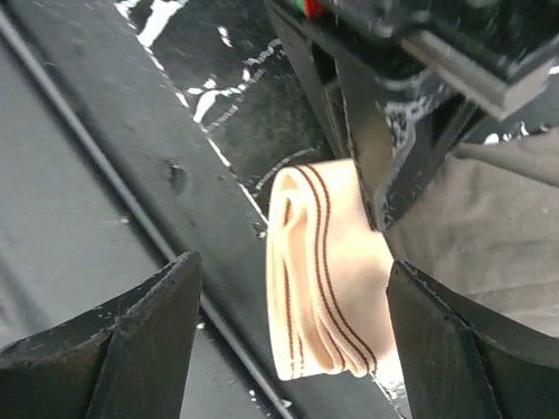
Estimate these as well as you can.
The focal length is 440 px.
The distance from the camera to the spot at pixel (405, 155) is 10.1 cm.
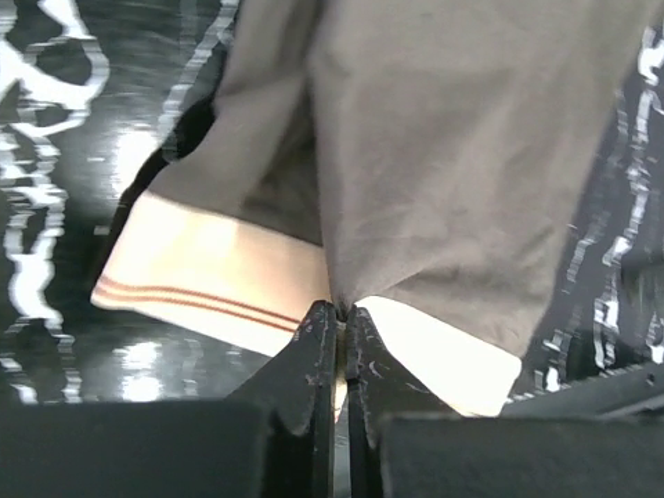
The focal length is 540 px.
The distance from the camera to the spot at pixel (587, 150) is 25.9 cm.
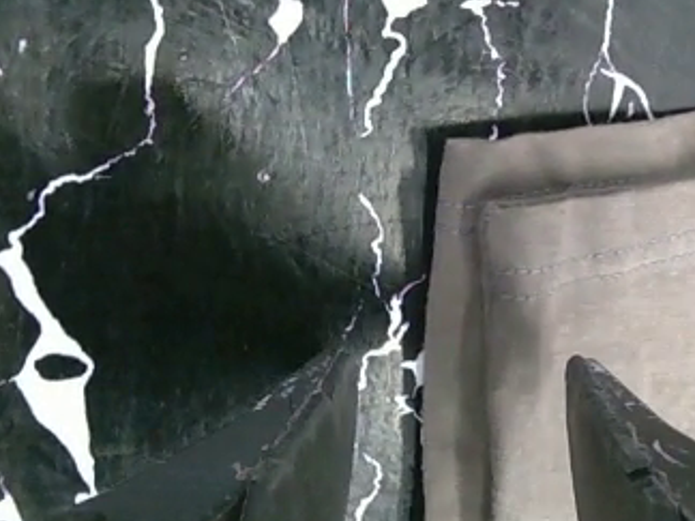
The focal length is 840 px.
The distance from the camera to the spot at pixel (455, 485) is 17.1 cm.
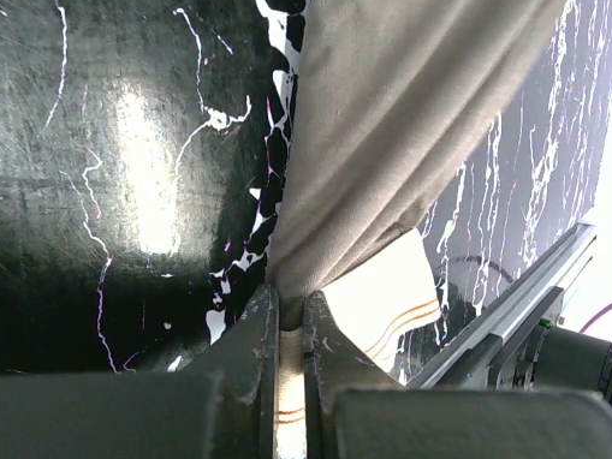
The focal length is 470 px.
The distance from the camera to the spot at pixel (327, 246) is 15.1 cm.
